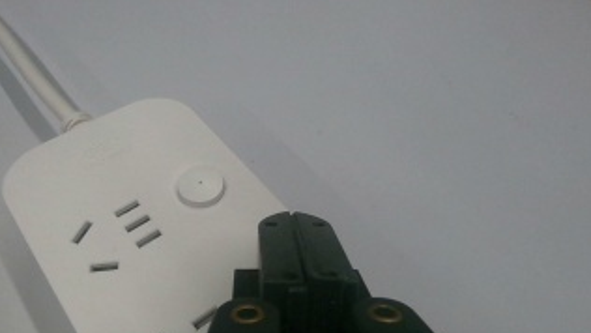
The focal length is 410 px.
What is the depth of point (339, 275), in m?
0.07
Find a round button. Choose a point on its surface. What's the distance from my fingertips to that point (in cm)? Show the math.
Where the fingertips would meet: pixel (278, 246), depth ≈ 11.2 cm
Round button: pixel (199, 188), depth ≈ 12.5 cm
Forward = object depth - fingertip depth = 12.5 - 11.2 = 1.3 cm
Right of the fingertips ≈ -2.3 cm
Down from the fingertips ≈ -1.7 cm
Total distance = √(forward² + right² + down²) = √(1.3² + (-2.3)² + (-1.7)²) = 3.1 cm
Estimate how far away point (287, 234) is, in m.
0.09
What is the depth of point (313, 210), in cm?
16.2
